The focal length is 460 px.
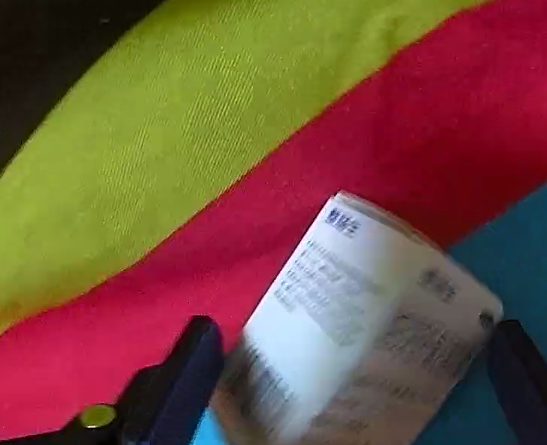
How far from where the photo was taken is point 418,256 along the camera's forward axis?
0.299ft

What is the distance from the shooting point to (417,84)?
3.77 inches

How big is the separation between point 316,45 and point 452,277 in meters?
0.055

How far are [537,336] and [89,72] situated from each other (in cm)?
12.8

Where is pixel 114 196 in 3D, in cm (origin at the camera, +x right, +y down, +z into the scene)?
(-3.6, -0.5, 9.9)

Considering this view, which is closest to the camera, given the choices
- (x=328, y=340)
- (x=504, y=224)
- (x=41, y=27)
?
(x=41, y=27)

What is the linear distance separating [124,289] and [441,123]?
94 millimetres

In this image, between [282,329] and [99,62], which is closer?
[99,62]

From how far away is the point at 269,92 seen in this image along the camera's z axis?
0.090m

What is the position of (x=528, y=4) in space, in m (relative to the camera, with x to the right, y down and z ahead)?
(0.055, -0.049, 0.083)

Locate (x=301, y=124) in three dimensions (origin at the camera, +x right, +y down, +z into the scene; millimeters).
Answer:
(6, -21, 97)

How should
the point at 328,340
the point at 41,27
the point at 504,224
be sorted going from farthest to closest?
the point at 504,224 > the point at 328,340 > the point at 41,27

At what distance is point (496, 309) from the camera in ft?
0.328

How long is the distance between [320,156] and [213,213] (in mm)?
28

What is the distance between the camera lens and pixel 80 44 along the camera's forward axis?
0.240 feet

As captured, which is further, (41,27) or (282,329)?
(282,329)

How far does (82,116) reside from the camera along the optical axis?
84mm

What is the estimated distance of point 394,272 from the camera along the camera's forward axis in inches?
3.63

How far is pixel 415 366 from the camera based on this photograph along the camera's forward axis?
97mm

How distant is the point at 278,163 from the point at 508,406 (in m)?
0.075

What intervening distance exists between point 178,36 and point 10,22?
3.1 centimetres

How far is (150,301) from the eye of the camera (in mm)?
128

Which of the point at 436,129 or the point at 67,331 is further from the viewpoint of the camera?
the point at 67,331
